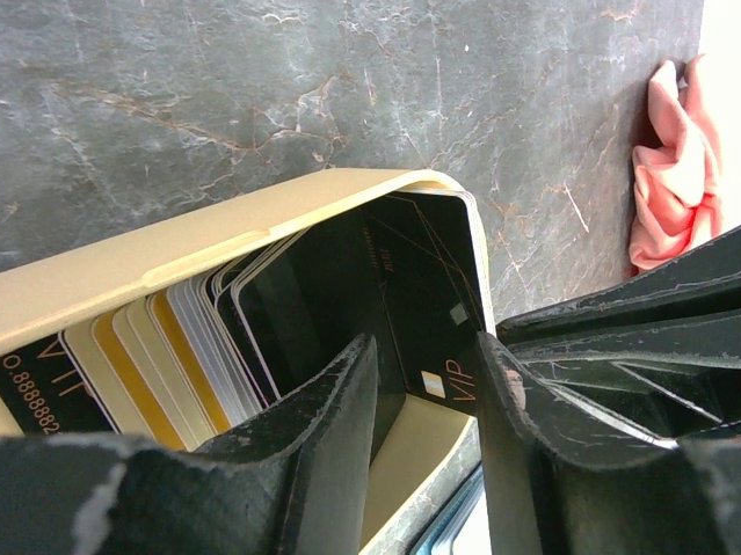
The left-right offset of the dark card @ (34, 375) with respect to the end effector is 84 millimetres to the left.
